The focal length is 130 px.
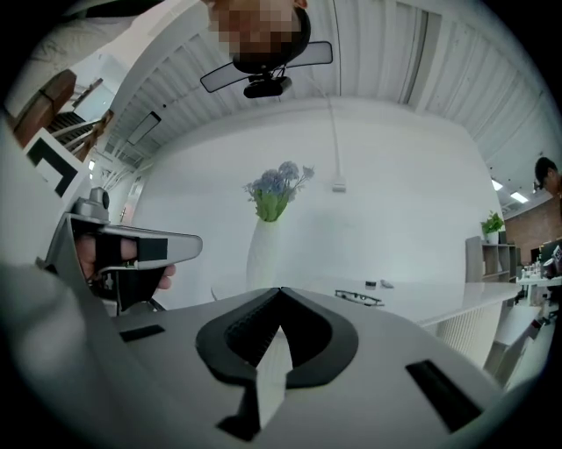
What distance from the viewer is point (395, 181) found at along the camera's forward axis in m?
0.728

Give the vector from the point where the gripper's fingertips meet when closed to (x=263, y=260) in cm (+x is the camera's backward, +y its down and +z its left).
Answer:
(-18.3, 3.1, 3.2)

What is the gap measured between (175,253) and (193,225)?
1168 millimetres

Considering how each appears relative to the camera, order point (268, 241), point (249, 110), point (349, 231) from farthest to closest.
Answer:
point (249, 110) → point (349, 231) → point (268, 241)

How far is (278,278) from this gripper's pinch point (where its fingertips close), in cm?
70.4

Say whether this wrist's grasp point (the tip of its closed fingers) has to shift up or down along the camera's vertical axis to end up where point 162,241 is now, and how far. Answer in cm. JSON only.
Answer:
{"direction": "up", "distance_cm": 3.8}

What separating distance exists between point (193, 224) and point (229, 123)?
133.9cm

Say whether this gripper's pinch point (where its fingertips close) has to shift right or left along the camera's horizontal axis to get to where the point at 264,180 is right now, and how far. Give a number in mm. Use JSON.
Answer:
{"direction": "left", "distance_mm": 33}

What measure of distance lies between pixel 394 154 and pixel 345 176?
1.618ft

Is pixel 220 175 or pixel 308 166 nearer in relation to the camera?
pixel 308 166

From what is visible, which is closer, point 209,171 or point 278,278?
point 278,278

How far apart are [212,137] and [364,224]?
1.888 meters

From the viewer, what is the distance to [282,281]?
744mm

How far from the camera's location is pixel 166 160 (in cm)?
162.8

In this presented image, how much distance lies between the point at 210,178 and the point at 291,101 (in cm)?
130.7

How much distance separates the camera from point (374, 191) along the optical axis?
750mm

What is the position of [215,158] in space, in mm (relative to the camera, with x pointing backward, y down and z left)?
(-1231, -685, 690)

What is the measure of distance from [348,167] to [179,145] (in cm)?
242.4

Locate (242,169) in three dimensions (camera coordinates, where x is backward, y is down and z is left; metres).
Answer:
(-1.073, -0.462, 0.332)

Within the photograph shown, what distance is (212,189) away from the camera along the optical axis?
43.48 inches

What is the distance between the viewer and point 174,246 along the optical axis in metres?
0.098

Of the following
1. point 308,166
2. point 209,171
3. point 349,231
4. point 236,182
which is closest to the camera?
point 349,231

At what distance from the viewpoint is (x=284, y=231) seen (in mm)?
826

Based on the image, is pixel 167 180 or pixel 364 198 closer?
pixel 364 198

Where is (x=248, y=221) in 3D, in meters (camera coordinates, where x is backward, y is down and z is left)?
(-0.916, -0.013, 0.234)

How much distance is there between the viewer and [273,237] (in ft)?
1.022

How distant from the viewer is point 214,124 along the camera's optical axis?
4.946 feet
